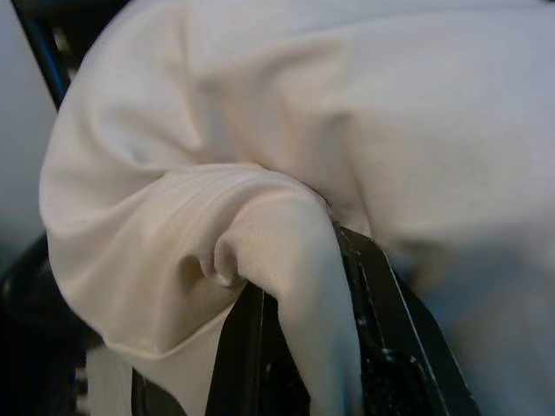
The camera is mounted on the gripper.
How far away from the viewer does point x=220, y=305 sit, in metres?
Around 0.086 metres.
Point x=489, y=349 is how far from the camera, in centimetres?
I'd estimate 7.6 centimetres.
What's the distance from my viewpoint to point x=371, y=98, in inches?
Looks like 3.0 inches.
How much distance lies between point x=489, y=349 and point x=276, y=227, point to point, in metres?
approx 0.054 metres
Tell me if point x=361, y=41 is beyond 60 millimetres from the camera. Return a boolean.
true
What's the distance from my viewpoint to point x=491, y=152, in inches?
Point x=491, y=152 sits about 2.6 inches away.
